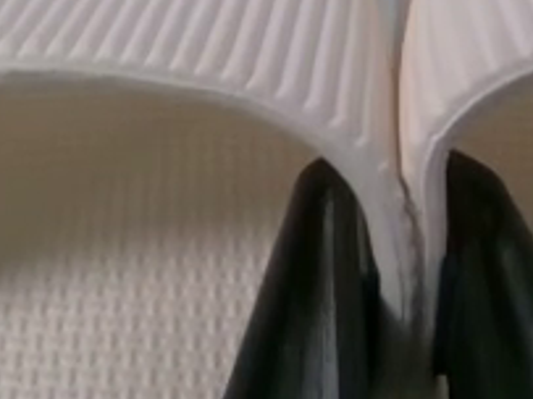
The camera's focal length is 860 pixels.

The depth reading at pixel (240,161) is 14.7 centimeters.
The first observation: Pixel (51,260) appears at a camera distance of 14.4 centimeters.
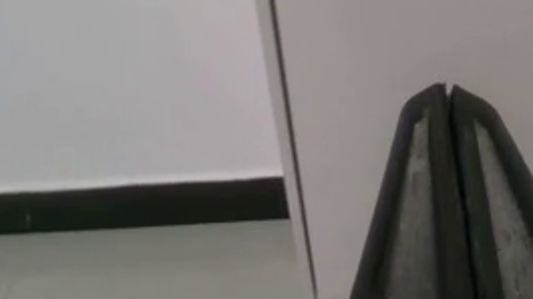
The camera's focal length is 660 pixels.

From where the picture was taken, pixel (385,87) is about 52.7 centimeters away.
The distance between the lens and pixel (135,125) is 94.6 centimeters.
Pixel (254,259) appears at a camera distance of 96.3 centimeters.
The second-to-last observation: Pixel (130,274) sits 14.1 centimeters from the camera.
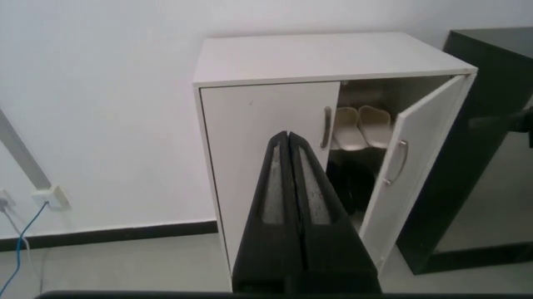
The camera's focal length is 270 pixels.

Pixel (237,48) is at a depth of 65.4 centimeters.
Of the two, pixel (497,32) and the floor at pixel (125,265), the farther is the floor at pixel (125,265).
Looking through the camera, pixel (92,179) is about 98.5 centimeters away.
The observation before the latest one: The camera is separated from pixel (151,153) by 97.2 centimeters.
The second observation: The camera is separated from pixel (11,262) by 104.0 centimeters.
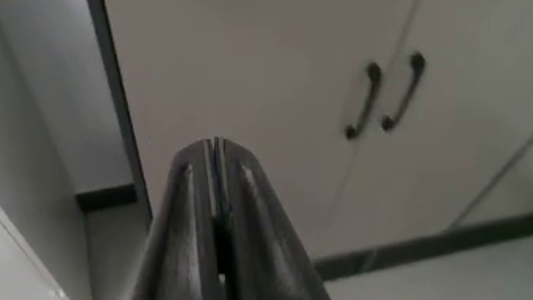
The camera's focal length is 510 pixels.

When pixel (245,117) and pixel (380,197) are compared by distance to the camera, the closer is pixel (245,117).
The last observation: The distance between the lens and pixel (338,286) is 117.1 centimeters.
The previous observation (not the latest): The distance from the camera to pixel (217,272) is 109.5 centimeters.
